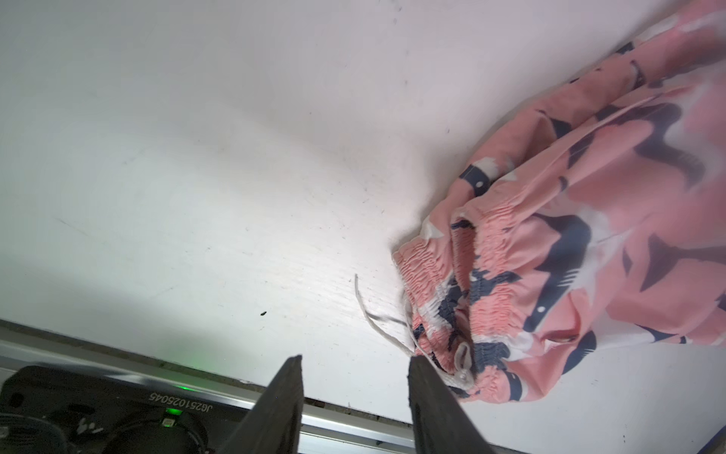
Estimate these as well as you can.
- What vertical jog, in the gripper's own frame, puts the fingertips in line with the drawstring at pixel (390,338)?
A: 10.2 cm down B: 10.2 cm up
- A
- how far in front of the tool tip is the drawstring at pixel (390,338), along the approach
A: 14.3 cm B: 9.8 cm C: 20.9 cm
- B
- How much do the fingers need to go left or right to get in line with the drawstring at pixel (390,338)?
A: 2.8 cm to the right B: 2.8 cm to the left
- A
